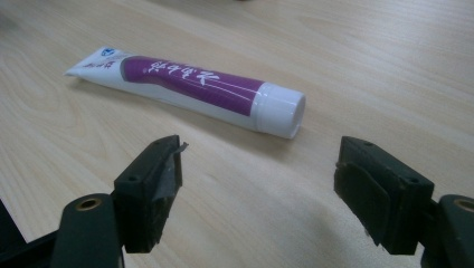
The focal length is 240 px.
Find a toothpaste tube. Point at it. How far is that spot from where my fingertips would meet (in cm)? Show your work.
Where the fingertips would meet: at (255, 148), depth ≈ 11.2 cm
Toothpaste tube: at (246, 102), depth ≈ 13.3 cm
Forward = object depth - fingertip depth = 13.3 - 11.2 = 2.1 cm
Right of the fingertips ≈ -0.3 cm
Down from the fingertips ≈ -2.4 cm
Straight-line distance = sqrt(forward^2 + right^2 + down^2) = sqrt(2.1^2 + (-0.3)^2 + (-2.4)^2) = 3.2 cm
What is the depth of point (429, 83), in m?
0.163
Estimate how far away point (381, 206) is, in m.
0.071
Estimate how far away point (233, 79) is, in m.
0.141
